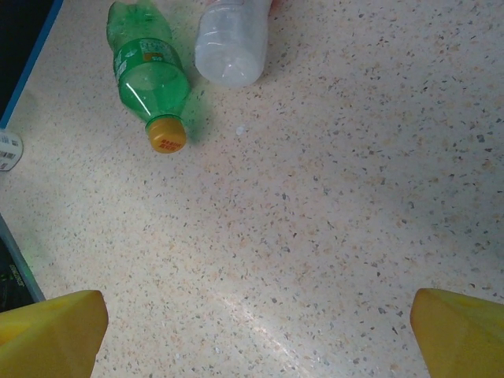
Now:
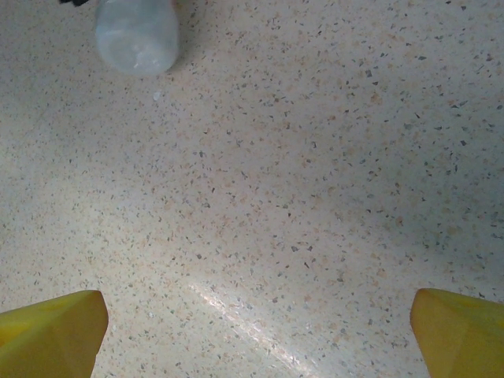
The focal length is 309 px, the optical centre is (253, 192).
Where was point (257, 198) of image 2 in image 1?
[342, 250]
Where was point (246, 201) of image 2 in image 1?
[331, 253]
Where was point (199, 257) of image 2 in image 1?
[274, 301]
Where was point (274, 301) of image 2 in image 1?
[355, 362]
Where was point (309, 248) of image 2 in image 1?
[399, 313]
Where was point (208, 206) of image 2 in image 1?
[288, 251]
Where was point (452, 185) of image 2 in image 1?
out of view
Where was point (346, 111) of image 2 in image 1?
[452, 175]
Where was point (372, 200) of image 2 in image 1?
[478, 274]
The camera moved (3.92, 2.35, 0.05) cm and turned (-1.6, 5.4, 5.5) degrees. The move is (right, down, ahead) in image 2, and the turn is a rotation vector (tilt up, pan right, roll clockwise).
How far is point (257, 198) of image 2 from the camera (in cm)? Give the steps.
In image 1: (342, 250)
Lens distortion: small
Without the rotation = (342, 250) rotated by (1.6, -5.4, -5.5) degrees = (315, 233)
Shift in x = 315 − 257 = 58 px
Pixels from centre = 315 − 253 = 62 px
Depth = (focal length × move right − pixels from centre × move ahead) ÷ shift = (309 × 3.92 − 62 × 0.05) ÷ 58 = (1211.28 − 3.1) ÷ 58 = 1208.18 ÷ 58 = 20.8 cm
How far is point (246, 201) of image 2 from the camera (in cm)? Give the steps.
In image 1: (331, 253)
Lens distortion: small
Without the rotation = (331, 253) rotated by (1.6, -5.4, -5.5) degrees = (305, 237)
Shift in x = 305 − 246 = 59 px
Pixels from centre = 305 − 253 = 52 px
Depth = (focal length × move right − pixels from centre × move ahead) ÷ shift = (309 × 3.92 − 52 × 0.05) ÷ 59 = (1211.28 − 2.6) ÷ 59 = 1208.68 ÷ 59 = 20.5 cm
